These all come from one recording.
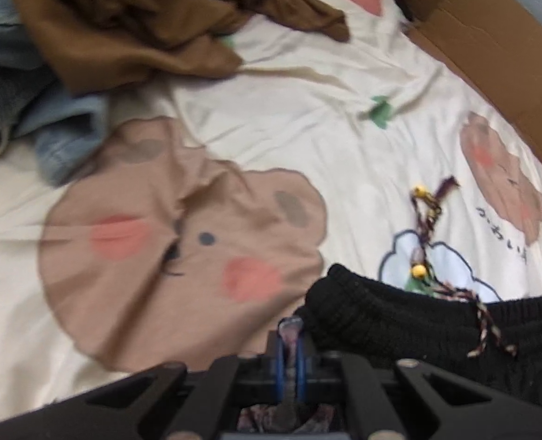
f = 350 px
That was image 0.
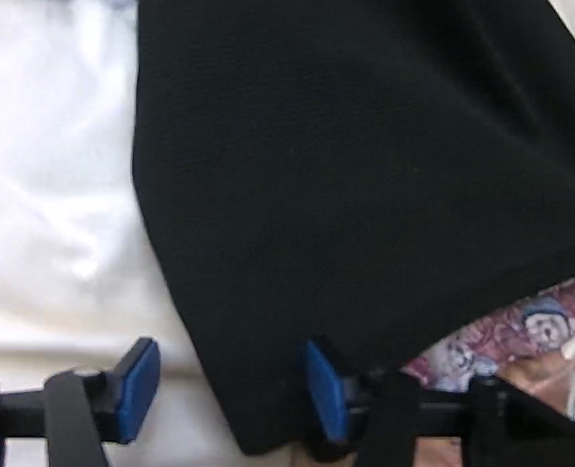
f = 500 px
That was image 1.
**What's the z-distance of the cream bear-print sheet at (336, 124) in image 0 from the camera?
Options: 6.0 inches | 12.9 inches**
12.9 inches

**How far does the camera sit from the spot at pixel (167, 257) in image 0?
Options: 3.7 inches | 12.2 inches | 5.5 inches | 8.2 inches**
8.2 inches

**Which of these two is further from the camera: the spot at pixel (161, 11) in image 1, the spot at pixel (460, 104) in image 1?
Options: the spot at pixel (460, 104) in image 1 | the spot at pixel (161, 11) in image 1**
the spot at pixel (460, 104) in image 1

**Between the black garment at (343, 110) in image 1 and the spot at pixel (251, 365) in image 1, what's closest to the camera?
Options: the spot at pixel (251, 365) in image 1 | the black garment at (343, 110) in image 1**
the spot at pixel (251, 365) in image 1

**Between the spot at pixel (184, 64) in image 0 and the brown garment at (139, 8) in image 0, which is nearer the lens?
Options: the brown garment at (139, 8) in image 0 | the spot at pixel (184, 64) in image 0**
the brown garment at (139, 8) in image 0

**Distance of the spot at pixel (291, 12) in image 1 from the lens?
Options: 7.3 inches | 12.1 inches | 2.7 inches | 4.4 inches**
7.3 inches

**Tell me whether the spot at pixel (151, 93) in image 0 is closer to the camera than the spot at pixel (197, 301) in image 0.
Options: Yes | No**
No

